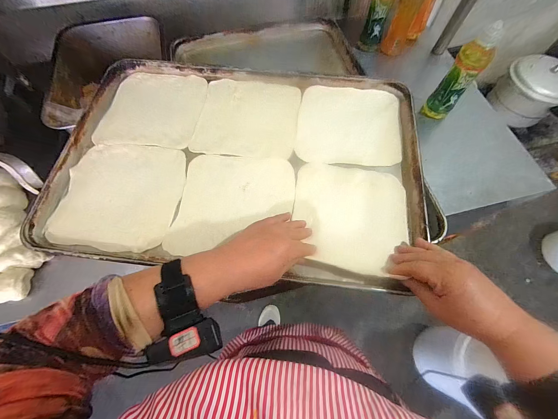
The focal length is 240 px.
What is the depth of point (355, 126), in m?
0.453
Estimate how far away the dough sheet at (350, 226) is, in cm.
38.7
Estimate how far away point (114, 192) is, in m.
0.400
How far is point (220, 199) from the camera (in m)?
0.395
